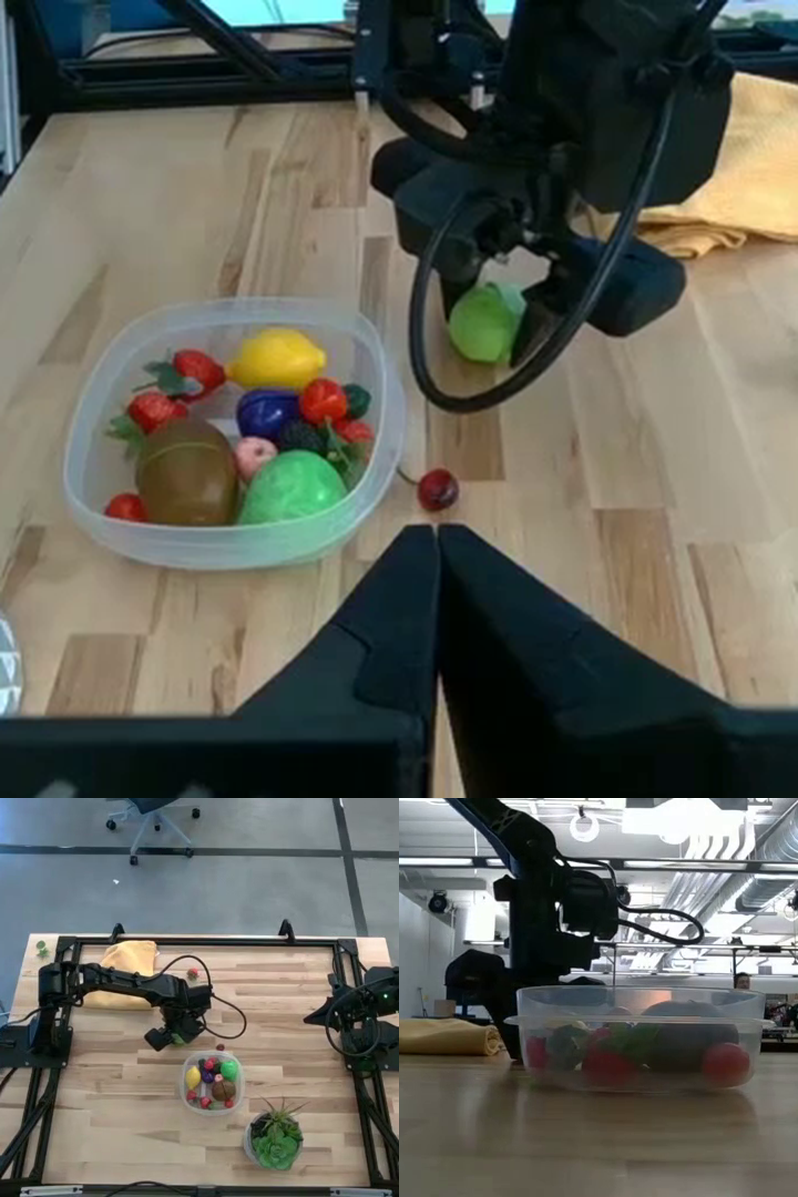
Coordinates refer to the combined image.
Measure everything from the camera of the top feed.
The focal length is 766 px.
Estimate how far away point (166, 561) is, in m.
0.370
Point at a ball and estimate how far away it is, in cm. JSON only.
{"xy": [485, 324], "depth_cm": 45.0}
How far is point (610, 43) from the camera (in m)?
0.312
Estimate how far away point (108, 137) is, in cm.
69.2
